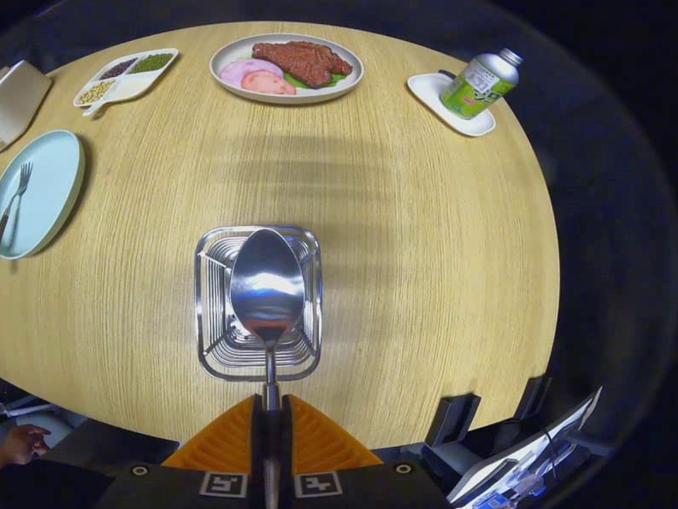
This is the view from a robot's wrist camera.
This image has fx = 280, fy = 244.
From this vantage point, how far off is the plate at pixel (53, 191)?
20.3 cm
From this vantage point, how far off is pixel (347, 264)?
27.7 cm
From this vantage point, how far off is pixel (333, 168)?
28.5 cm
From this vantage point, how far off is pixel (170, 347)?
23.0 cm
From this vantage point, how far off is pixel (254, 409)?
10.8 cm
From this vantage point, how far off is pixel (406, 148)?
30.6 cm
